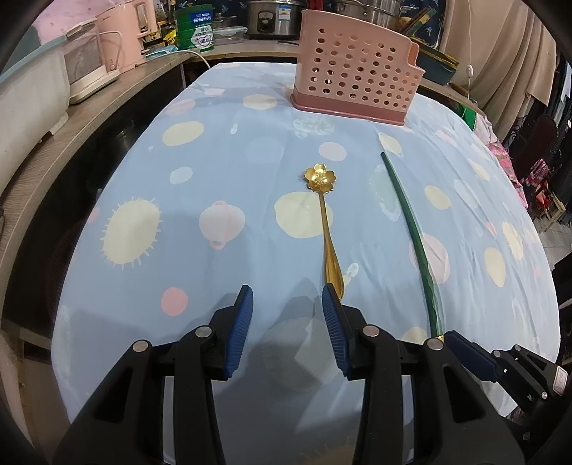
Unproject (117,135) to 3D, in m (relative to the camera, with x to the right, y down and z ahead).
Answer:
(-0.409, -0.234, 0.374)

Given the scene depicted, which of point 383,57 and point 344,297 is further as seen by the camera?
point 383,57

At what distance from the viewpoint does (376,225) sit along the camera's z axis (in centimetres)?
17.0

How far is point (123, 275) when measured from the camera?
0.129 metres

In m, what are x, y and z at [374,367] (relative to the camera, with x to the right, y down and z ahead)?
(0.029, 0.044, 0.058)

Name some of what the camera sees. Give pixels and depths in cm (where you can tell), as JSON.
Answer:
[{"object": "green tin", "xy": [195, 28]}, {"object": "blue dotted tablecloth", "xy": [215, 161], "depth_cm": 19.6}, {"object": "gold spoon", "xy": [327, 229], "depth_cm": 16.4}, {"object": "wooden shelf", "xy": [117, 103], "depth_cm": 22.8}]

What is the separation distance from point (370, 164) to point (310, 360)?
0.630 ft

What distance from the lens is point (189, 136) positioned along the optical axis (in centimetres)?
21.7

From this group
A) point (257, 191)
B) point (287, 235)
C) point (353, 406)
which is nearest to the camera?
point (353, 406)

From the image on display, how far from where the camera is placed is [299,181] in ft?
0.620

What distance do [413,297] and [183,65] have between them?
775mm

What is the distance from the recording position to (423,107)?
0.374m

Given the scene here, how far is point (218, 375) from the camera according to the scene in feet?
0.204

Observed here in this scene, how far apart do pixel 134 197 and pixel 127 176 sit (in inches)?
1.57

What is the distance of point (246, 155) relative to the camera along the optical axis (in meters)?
0.202

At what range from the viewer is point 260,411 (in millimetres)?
94

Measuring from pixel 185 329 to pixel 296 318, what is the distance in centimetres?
6.9

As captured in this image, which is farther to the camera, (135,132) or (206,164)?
(135,132)
